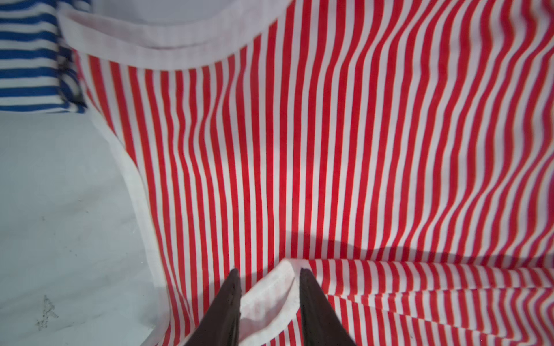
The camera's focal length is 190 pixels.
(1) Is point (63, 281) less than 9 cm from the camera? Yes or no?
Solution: No.
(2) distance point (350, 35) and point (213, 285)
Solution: Approximately 20.4 cm.
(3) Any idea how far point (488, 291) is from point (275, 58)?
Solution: Approximately 22.3 cm.
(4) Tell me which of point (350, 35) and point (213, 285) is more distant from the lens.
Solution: Point (213, 285).
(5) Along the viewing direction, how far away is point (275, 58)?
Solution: Approximately 12.6 cm.
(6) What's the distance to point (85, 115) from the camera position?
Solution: Approximately 14.5 cm.
